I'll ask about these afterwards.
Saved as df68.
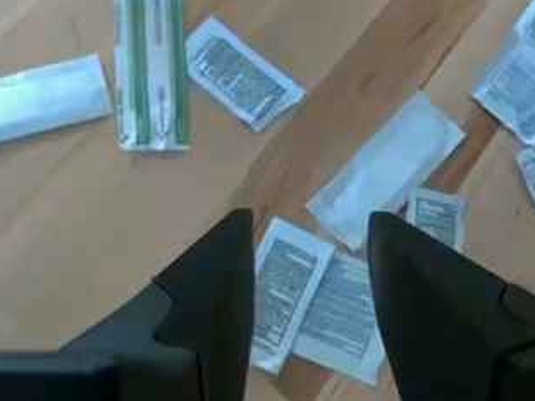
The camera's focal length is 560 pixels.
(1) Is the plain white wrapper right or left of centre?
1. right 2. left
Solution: 1. right
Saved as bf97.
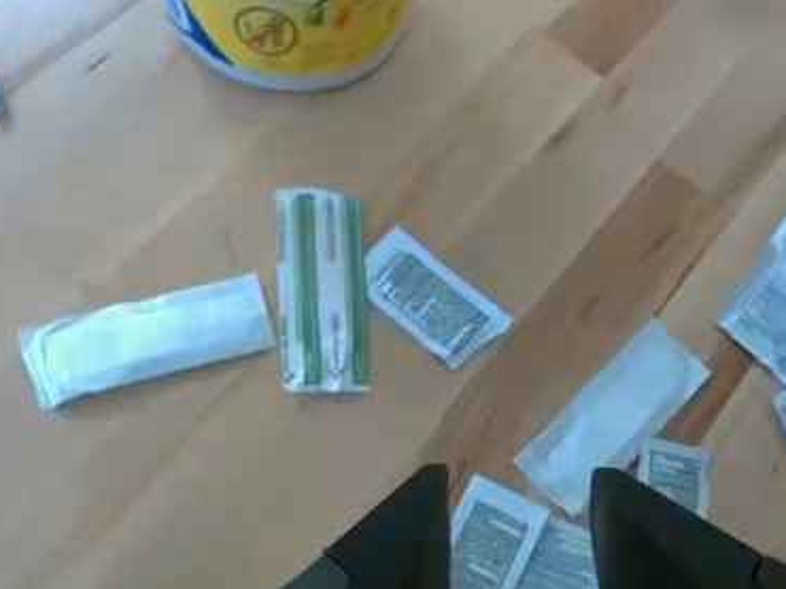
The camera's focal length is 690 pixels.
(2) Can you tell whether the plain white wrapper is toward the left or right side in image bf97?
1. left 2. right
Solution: 2. right
